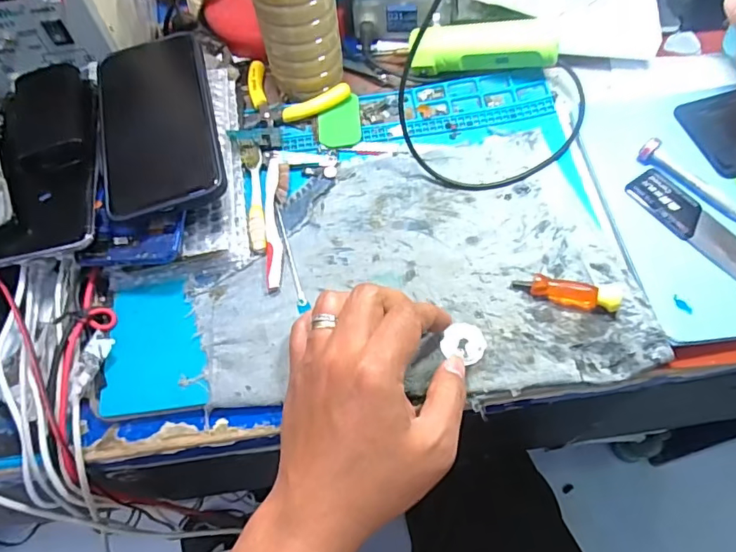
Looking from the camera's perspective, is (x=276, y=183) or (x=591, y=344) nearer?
(x=591, y=344)

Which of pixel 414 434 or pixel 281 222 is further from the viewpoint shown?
pixel 281 222

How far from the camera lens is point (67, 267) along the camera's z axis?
1.164 feet

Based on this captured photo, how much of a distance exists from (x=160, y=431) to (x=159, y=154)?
0.826 feet

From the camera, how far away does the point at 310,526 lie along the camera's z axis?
24.2 centimetres

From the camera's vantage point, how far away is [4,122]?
398mm

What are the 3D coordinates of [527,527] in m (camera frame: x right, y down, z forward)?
(0.159, 0.251, 0.493)

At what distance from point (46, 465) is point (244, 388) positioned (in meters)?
0.129

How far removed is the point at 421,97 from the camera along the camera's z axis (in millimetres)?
425

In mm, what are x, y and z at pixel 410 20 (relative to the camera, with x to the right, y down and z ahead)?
(39, -234, 456)

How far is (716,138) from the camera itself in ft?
1.243

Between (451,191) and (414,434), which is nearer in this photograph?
(414,434)

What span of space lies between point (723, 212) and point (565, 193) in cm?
10.9

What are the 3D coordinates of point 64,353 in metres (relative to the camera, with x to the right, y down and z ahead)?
(-0.196, 0.050, 0.329)

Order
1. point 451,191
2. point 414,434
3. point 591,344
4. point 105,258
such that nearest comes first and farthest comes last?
point 414,434, point 591,344, point 105,258, point 451,191

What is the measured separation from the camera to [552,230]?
0.353m

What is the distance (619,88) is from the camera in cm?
41.8

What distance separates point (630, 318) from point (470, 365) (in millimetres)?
105

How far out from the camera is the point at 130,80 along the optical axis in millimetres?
424

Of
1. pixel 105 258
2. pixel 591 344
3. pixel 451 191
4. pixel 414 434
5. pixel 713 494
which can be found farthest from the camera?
pixel 713 494

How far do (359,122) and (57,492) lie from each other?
1.108ft

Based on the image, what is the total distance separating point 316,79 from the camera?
0.430m

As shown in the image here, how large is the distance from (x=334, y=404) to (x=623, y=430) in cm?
66.9
